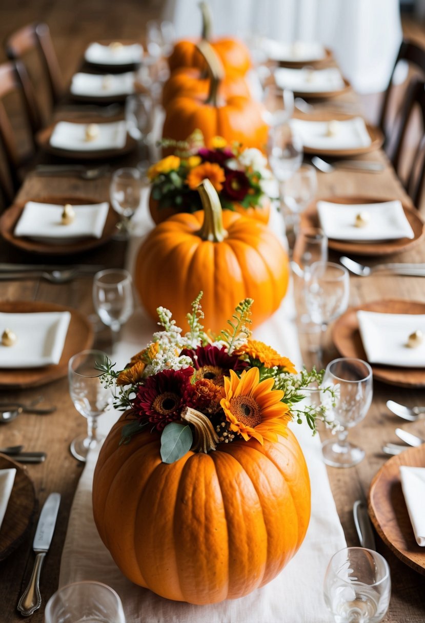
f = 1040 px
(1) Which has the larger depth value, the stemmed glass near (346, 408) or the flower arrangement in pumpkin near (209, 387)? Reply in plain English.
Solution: Looks like the stemmed glass.
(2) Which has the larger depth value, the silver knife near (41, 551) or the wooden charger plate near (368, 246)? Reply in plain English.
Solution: Looks like the wooden charger plate.
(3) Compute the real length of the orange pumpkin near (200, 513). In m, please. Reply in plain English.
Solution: That's around 0.27 m.
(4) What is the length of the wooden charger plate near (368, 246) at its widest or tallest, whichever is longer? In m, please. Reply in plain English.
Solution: I'd say 0.25 m.
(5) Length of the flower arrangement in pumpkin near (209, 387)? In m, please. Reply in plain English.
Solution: Roughly 0.29 m at its longest.
